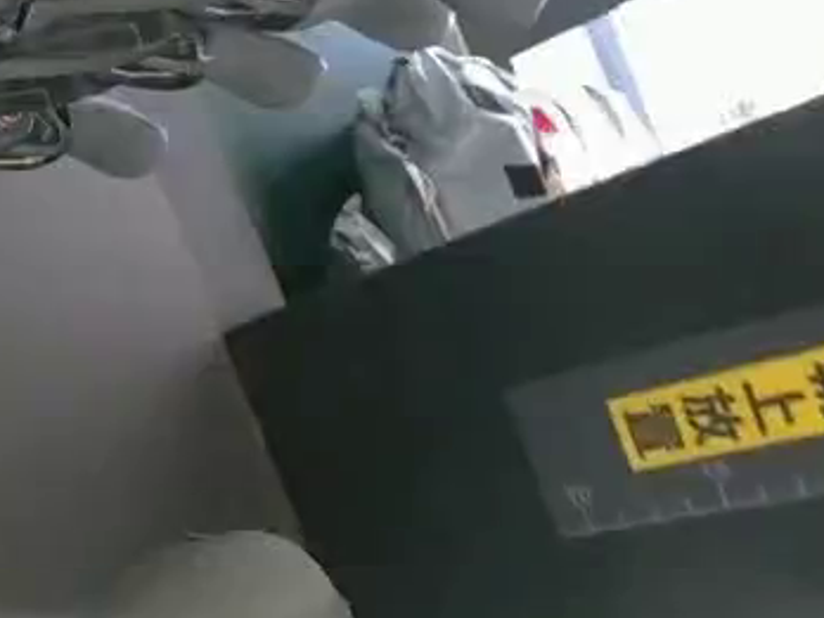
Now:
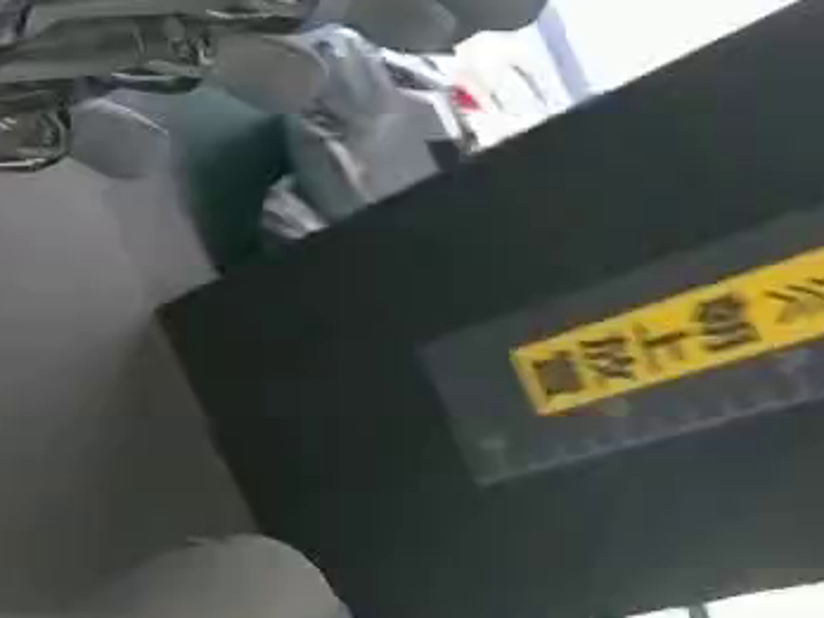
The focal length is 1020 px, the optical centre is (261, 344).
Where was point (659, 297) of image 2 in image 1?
[773, 354]
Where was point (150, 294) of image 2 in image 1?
[217, 319]
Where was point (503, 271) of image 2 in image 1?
[601, 316]
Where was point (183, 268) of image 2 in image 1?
[252, 294]
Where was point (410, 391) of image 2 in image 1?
[492, 437]
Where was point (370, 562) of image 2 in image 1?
[437, 611]
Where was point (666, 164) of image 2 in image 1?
[790, 213]
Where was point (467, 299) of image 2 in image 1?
[560, 344]
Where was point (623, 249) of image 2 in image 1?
[736, 301]
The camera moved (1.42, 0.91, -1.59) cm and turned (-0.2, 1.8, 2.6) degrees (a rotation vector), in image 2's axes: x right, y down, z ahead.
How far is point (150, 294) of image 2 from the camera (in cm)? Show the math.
In image 1: (217, 319)
Lens distortion: small
Without the rotation = (217, 319) rotated by (0.2, -1.8, -2.6) degrees = (184, 318)
Parallax in x = 184 - 150 = 34 px
Pixels from centre = 184 - 261 = -77 px
Depth = (focal length * move right - pixels from centre * move ahead) / parallax = (1020 * 1.42 - (-77) * (-1.59)) / 34 = (1448.4 - 122.43) / 34 = 1325.97 / 34 = 39.0 cm
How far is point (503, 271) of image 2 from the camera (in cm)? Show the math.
In image 1: (601, 316)
Lens distortion: small
Without the rotation = (601, 316) rotated by (0.2, -1.8, -2.6) degrees = (564, 298)
Parallax in x = 564 - 503 = 61 px
Pixels from centre = 564 - 261 = 303 px
Depth = (focal length * move right - pixels from centre * move ahead) / parallax = (1020 * 1.42 - 303 * (-1.59)) / 61 = (1448.4 - (-481.77)) / 61 = 1930.17 / 61 = 31.6 cm
